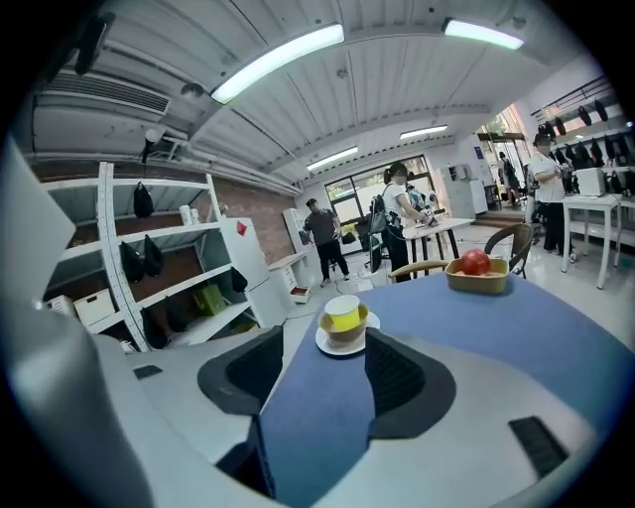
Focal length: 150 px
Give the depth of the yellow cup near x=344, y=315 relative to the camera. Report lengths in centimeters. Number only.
29.5
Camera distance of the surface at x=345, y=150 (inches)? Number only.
110.2
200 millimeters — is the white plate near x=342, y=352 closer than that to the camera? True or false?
False.
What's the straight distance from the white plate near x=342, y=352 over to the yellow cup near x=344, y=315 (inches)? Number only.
3.2
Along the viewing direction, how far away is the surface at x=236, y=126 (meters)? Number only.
1.622
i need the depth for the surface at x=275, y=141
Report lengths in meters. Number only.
2.258
